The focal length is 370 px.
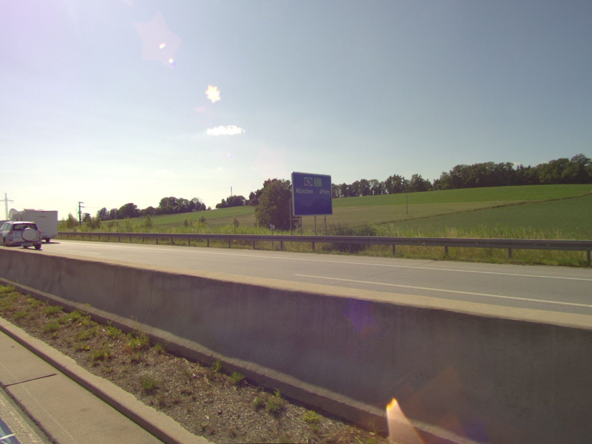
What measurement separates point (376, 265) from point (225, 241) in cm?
1415

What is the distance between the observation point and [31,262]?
7576mm

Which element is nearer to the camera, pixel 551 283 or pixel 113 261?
pixel 551 283

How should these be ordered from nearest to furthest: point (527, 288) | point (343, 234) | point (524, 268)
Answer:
1. point (527, 288)
2. point (524, 268)
3. point (343, 234)

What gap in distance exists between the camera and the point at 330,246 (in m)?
19.5

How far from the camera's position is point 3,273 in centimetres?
866

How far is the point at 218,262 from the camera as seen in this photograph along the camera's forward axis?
13.4 metres

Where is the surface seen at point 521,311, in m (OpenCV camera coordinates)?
(1.31, 0.51, 2.26)

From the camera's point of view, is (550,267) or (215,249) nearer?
(550,267)

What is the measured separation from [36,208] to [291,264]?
96.2 feet

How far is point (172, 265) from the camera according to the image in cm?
1245

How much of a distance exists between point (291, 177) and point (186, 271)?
10.3m

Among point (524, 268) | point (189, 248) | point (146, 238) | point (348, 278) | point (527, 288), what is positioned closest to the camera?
point (527, 288)

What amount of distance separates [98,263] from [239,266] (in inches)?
219

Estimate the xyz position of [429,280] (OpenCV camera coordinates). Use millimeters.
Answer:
(3104, 1326, 8919)

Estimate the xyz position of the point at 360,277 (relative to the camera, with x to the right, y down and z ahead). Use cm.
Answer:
(160, 133, 932)

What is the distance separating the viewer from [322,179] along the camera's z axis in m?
22.5

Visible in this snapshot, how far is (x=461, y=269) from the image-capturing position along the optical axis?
11037 millimetres

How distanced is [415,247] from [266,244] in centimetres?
888

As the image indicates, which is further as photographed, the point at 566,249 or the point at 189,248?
the point at 189,248

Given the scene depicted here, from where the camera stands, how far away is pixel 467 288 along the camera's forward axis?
25.0 feet

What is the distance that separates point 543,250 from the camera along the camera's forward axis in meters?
13.9

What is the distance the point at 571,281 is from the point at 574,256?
575cm
